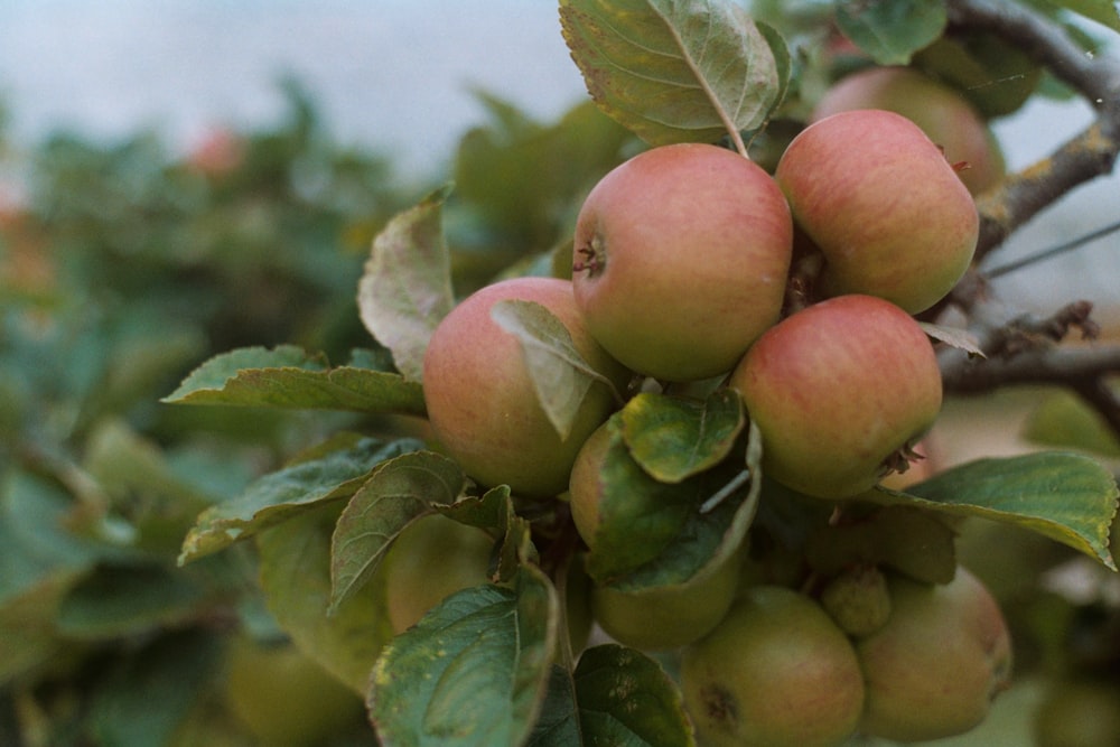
(1) Determine whether the ripe apple at pixel 682,260 is narrower than 10 centimeters.
Solution: Yes.
(2) depth of the green leaf at pixel 295,383
Give it in cm. No need to be exact. Reply in plain English.
Solution: The green leaf at pixel 295,383 sits about 48 centimeters away.
(3) Nearer to camera: the ripe apple at pixel 682,260, or the yellowing leaf at pixel 407,285? Reply in plain English.
Solution: Closer: the ripe apple
